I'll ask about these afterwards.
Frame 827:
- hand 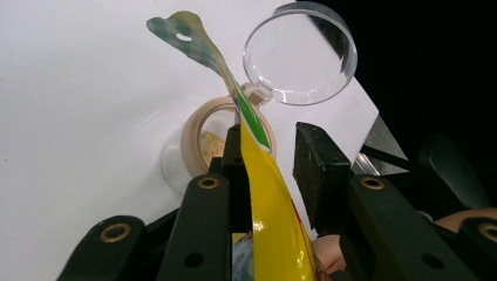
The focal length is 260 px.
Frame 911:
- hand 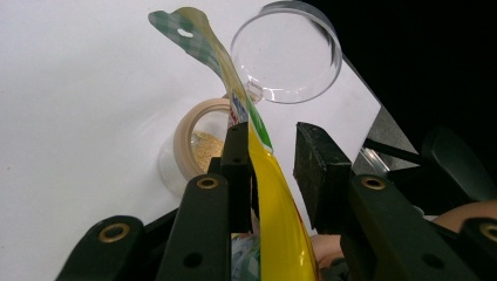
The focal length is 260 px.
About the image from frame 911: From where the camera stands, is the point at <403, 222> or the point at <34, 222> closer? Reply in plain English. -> Checking the point at <403, 222> against the point at <34, 222>, the one with less depth is the point at <403, 222>.
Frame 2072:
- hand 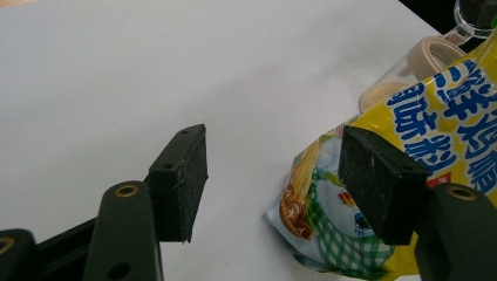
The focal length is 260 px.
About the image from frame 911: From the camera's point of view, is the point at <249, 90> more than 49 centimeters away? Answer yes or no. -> No.
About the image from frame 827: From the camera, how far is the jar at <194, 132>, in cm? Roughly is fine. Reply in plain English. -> Relative to the camera, the jar at <194, 132> sits at a depth of 19 centimeters.
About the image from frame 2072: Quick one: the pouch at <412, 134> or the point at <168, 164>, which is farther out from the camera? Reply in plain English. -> Out of the point at <168, 164> and the pouch at <412, 134>, the one further from the camera is the pouch at <412, 134>.
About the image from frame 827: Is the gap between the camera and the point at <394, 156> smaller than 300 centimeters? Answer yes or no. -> Yes.
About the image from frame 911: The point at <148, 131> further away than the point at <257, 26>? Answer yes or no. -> Yes.
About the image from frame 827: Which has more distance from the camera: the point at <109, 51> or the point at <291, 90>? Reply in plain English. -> Out of the point at <291, 90> and the point at <109, 51>, the one further from the camera is the point at <109, 51>.
